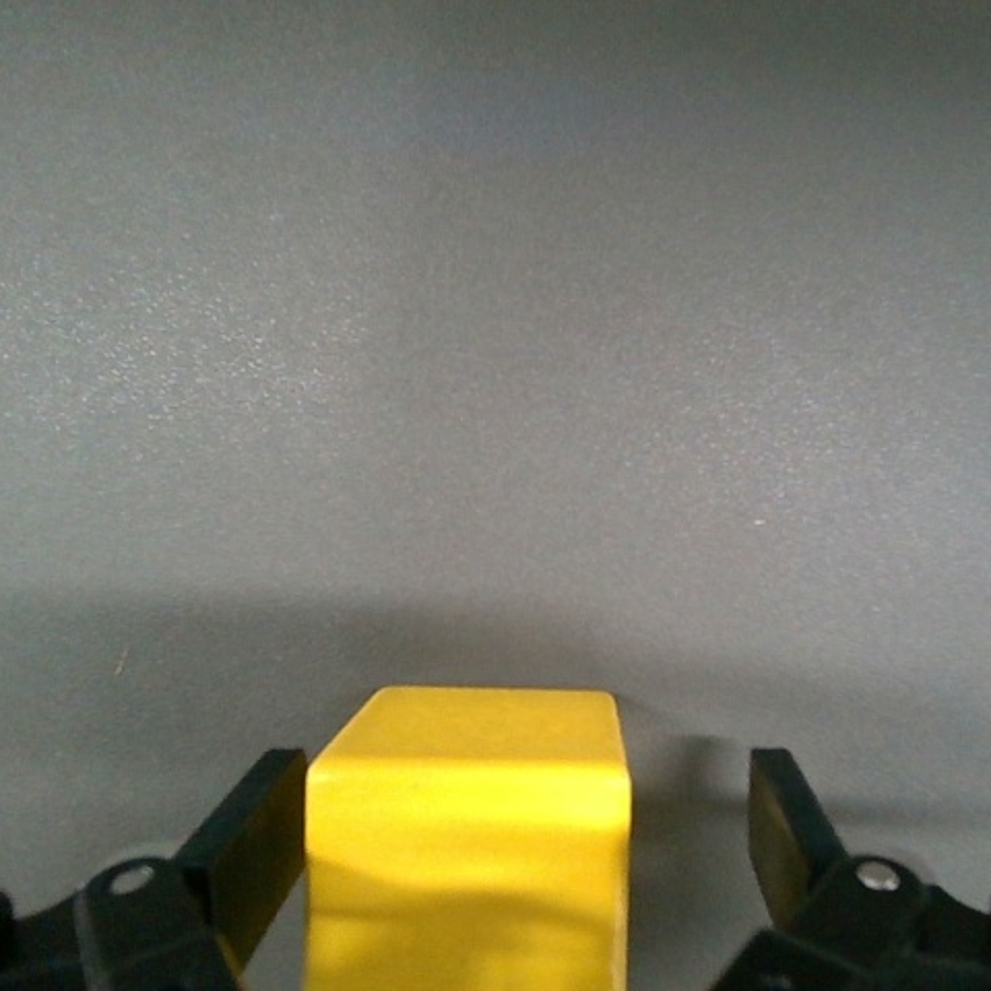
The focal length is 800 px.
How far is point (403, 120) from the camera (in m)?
0.174
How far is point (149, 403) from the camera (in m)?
0.173
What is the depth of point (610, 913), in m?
0.118
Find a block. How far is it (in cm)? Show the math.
Position in the image: (469, 810)
Opposite edges: (308, 839), (628, 839)
Size in pixels = 628 - 308 = 320 px
Physical size ≈ 4.7 cm
Depth = focal length × physical size / size in pixels = 800 × 4.7 / 320 = 11.8 cm
